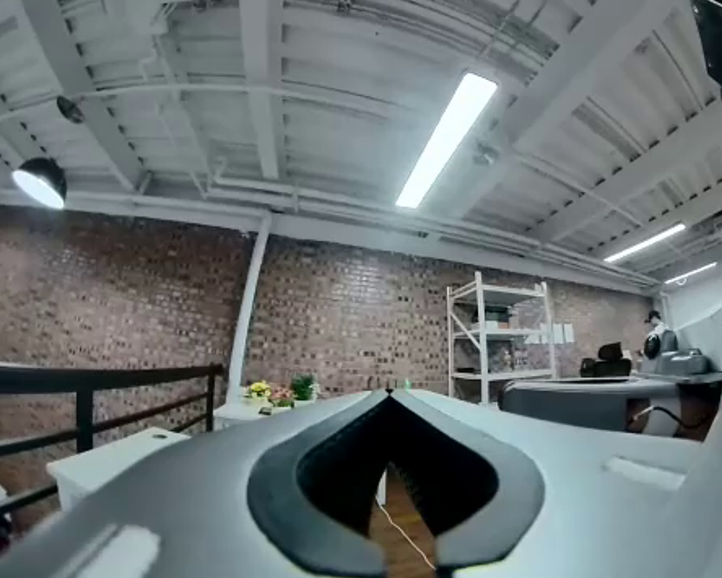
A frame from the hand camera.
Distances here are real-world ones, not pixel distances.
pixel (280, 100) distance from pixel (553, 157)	2.49 m
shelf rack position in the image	(503, 331)
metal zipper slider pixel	not visible
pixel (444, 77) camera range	1.28 m
